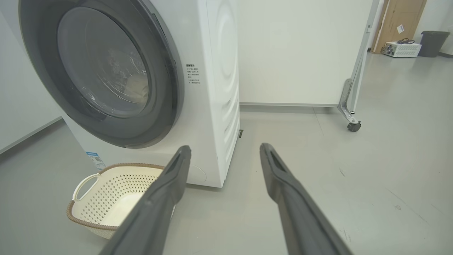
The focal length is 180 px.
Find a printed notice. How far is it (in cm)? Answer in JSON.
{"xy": [192, 71], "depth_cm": 42.2}
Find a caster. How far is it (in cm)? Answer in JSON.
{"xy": [353, 126], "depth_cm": 93.3}
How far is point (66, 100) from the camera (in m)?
0.535
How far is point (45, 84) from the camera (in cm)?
50.6
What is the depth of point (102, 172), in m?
0.616
